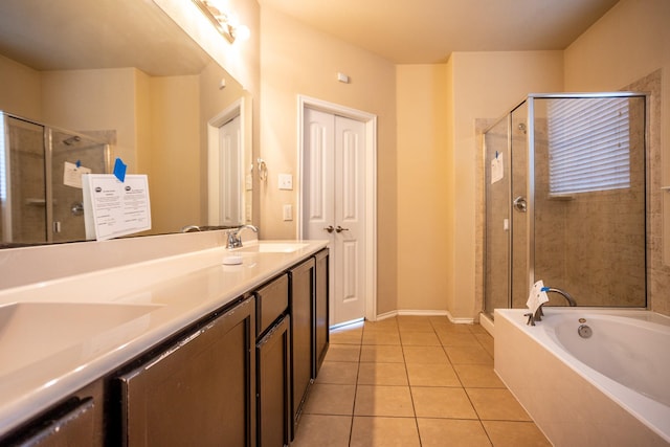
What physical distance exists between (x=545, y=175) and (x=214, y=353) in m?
2.74

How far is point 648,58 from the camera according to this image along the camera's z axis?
6.57 feet

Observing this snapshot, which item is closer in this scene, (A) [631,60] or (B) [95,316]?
(B) [95,316]

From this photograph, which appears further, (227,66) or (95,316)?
(227,66)

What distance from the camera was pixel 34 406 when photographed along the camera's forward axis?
29 cm

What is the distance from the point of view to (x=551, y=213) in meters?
2.52

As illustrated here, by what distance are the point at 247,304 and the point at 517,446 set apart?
1407mm

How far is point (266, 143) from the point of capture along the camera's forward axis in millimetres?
2389

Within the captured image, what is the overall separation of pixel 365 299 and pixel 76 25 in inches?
107

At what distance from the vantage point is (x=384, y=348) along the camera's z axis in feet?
7.99

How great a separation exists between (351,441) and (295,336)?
58 centimetres

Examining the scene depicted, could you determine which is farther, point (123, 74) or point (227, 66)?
point (227, 66)

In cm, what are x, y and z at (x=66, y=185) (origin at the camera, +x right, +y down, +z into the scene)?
(-73, -10, 84)

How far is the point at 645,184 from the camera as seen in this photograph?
2035mm

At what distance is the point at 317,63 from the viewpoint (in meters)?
2.62

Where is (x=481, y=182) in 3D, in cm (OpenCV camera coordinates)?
(138, -39, 293)

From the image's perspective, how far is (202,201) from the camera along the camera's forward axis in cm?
149

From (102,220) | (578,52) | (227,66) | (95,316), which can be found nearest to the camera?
(95,316)

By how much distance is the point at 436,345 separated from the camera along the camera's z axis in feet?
8.08

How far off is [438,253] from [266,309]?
2574mm

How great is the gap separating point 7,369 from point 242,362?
434 millimetres

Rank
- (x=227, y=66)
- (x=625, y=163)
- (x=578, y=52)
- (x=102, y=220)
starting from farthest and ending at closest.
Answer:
(x=578, y=52)
(x=625, y=163)
(x=227, y=66)
(x=102, y=220)

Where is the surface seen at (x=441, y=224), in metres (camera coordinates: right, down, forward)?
(1.10, 0.01, 3.20)
